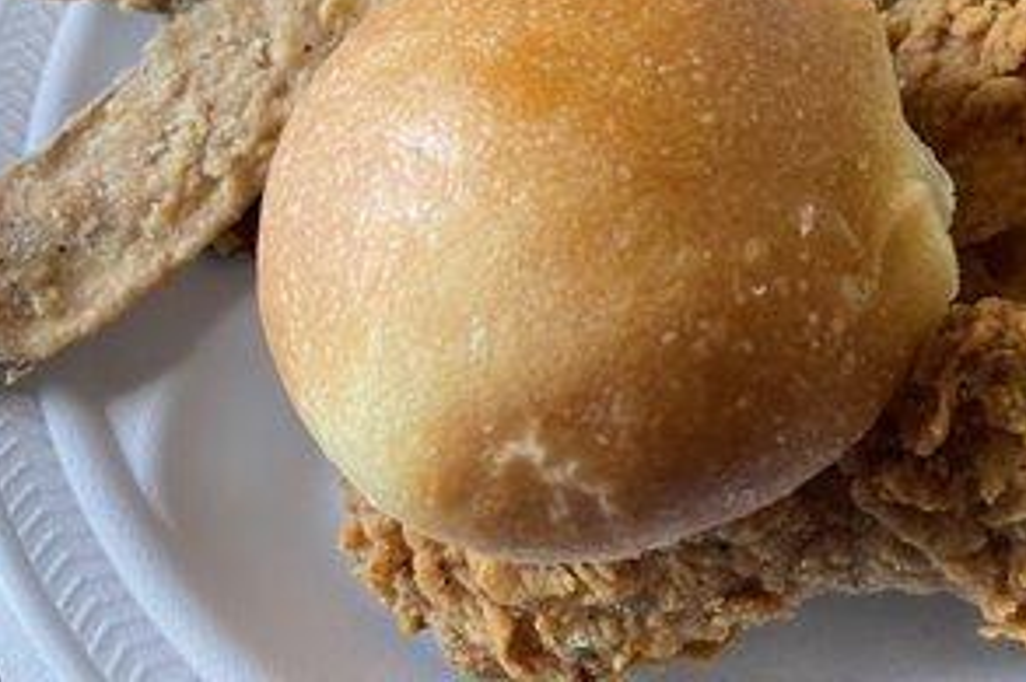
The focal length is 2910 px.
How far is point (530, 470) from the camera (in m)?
0.336
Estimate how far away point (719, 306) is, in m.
0.336
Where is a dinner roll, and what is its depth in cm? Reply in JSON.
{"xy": [604, 243], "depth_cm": 33.5}
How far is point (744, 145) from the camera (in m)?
0.343
